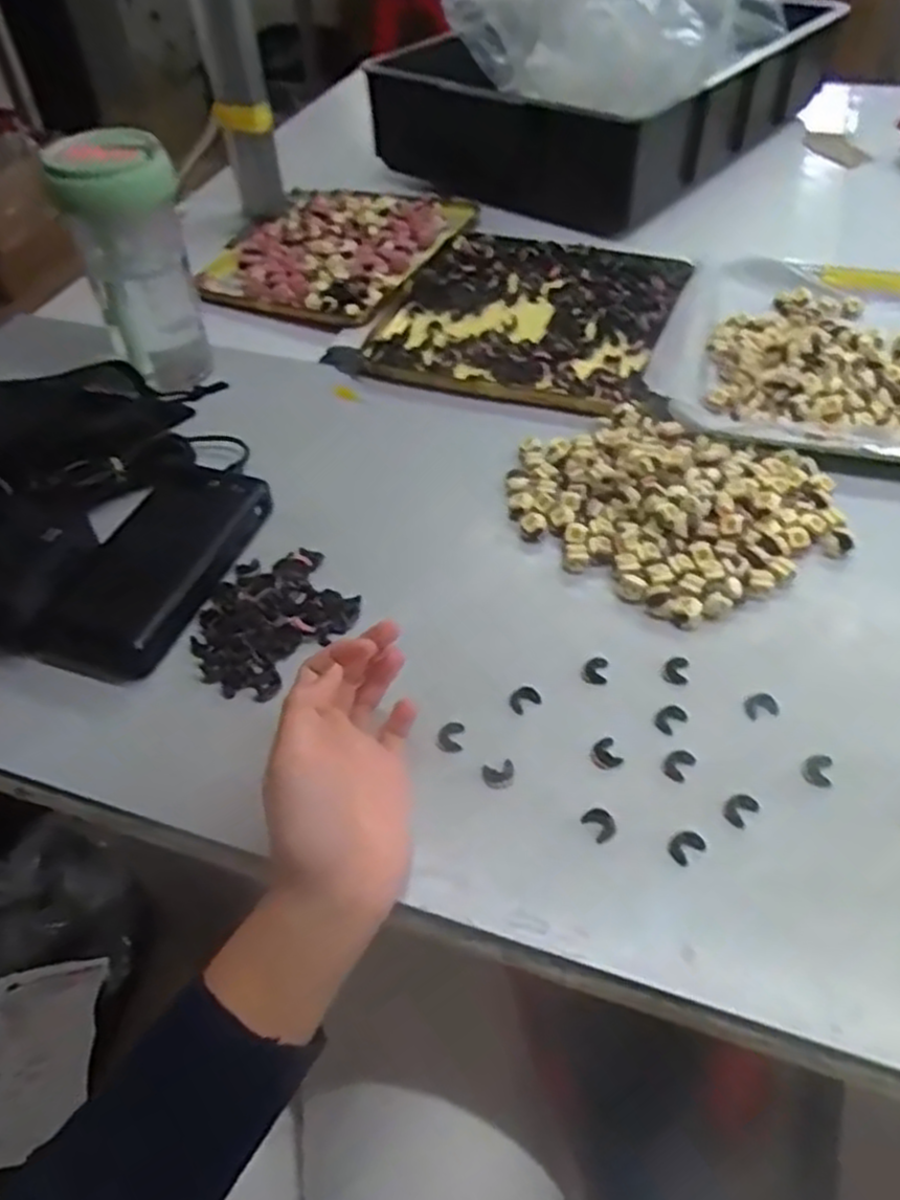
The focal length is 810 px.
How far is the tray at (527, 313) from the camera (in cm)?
69.8
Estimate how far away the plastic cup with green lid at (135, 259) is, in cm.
62.5
